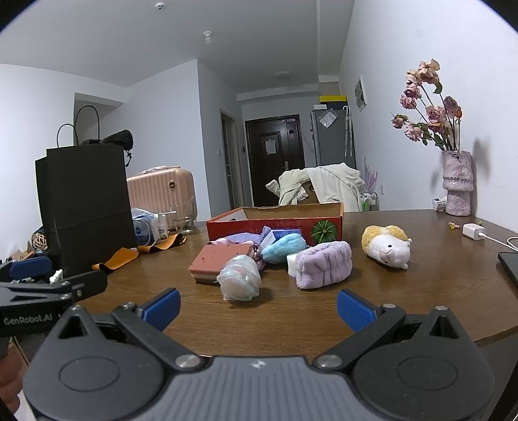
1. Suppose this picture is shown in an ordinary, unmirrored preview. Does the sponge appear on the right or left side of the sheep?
Left.
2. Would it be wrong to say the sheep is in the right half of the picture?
No.
